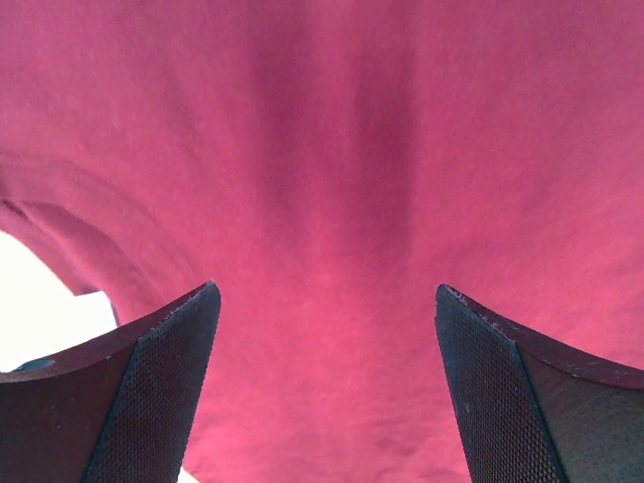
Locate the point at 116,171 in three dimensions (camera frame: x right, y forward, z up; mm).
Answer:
(-112, 205, 38)

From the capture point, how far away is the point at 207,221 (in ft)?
0.688

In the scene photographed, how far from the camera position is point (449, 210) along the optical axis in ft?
0.624

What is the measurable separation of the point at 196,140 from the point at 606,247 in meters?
0.206

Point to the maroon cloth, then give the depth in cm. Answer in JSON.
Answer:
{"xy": [332, 181], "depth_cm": 19.2}

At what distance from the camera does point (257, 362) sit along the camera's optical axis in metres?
0.243

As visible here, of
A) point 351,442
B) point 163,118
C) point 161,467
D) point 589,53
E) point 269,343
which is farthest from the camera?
point 351,442

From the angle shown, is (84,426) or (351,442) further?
(351,442)

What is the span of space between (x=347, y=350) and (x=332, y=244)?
68 mm

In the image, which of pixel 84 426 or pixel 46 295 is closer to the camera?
pixel 84 426

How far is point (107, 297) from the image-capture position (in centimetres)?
23.9

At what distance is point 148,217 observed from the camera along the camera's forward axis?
213 millimetres

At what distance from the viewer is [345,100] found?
177 millimetres

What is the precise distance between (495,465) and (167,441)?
84 millimetres

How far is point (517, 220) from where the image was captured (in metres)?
0.188

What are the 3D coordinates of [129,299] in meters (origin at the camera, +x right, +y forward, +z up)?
(-0.121, 0.237, -0.033)

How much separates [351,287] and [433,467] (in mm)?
146

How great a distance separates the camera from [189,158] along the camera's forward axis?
197mm
